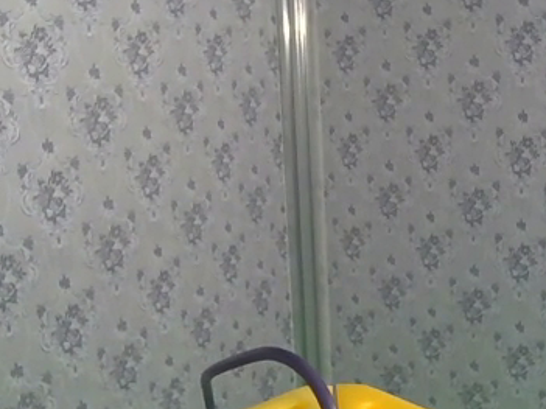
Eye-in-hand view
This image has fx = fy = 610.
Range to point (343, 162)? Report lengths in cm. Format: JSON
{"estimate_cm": 83.7}
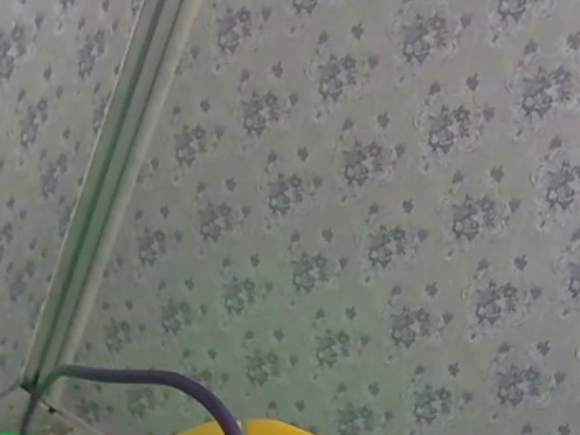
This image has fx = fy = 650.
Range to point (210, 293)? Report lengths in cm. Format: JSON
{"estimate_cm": 73.0}
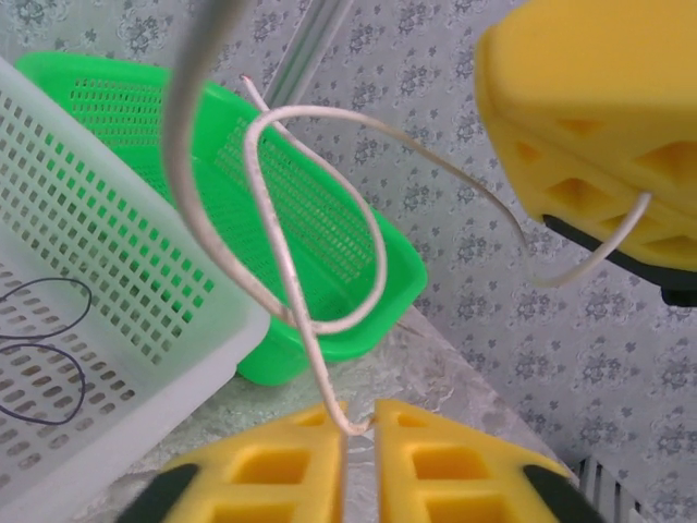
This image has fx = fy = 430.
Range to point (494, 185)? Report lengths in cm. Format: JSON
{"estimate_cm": 59.5}
